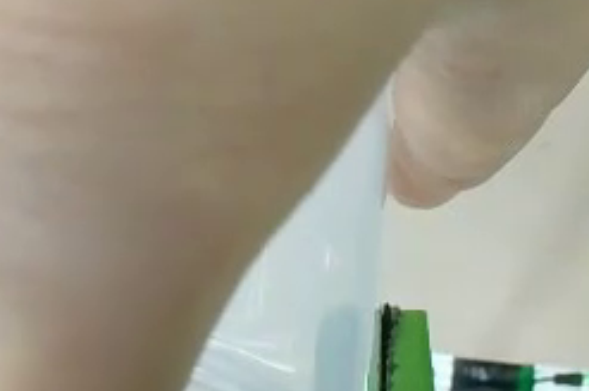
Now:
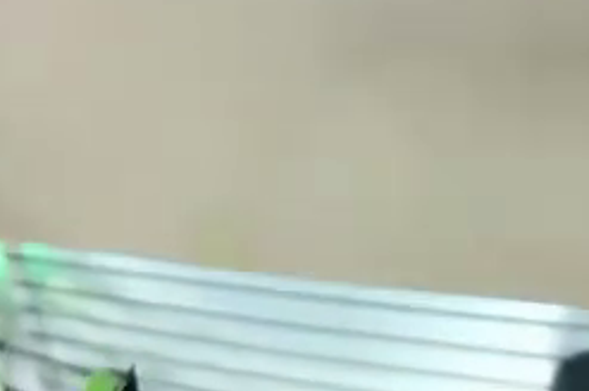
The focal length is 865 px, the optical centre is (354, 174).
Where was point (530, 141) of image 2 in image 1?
[457, 286]
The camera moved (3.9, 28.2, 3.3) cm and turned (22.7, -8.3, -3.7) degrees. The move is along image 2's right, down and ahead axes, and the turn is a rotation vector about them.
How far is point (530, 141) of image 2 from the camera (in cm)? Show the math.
In image 1: (457, 286)
Lens distortion: small
Corrected for the turn = (457, 286) rotated by (-22.7, 8.3, 3.7) degrees = (593, 698)
Disparity in y = 698 − 141 = 557 px
Pixels from centre = 698 − 174 = 524 px
Depth = (focal length × move down − pixels from centre × move ahead) ÷ disparity = (865 × 28.2 − 524 × 3.3) ÷ 557 = (24393 − 1729.2) ÷ 557 = 22663.8 ÷ 557 = 40.7 cm
